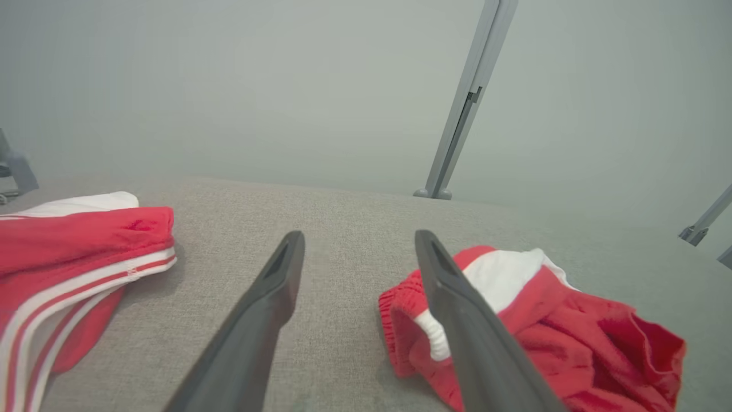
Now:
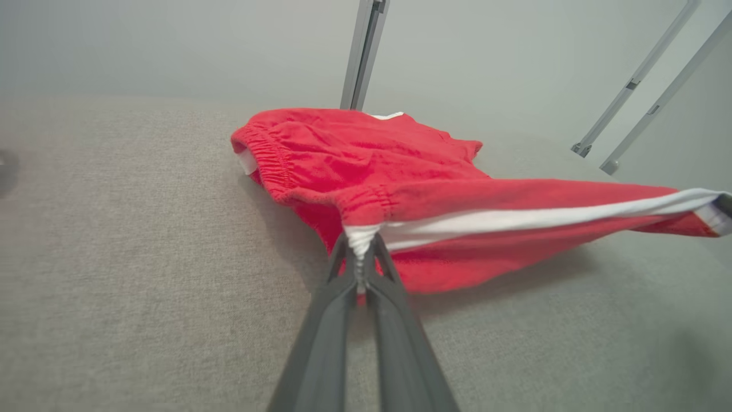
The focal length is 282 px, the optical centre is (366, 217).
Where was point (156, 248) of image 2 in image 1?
[300, 363]
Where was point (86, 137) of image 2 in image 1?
[235, 230]
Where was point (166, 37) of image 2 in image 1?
[286, 125]
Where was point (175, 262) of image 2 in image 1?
[317, 382]
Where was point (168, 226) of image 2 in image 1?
[309, 338]
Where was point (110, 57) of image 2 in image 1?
[240, 139]
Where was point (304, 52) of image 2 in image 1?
[399, 137]
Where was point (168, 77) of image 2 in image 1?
[282, 156]
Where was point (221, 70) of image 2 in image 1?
[325, 152]
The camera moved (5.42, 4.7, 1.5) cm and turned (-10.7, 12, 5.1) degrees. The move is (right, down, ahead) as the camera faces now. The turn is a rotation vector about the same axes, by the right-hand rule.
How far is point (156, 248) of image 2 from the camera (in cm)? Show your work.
Match in image 1: (300, 363)
Lens distortion: small
Without the rotation = (300, 363) rotated by (10.7, -12, -5.1) degrees = (253, 316)
Shift in x = 253 - 156 = 97 px
Pixels from centre = 253 - 366 = -113 px
Depth = (focal length * move right - pixels from centre * move ahead) / shift = (282 * 5.42 - (-113) * 1.5) / 97 = (1528.44 - (-169.5)) / 97 = 1697.94 / 97 = 17.5 cm
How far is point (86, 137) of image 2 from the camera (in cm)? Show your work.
Match in image 1: (235, 230)
Lens distortion: too large to triangulate
Depth ≈ 23.2 cm
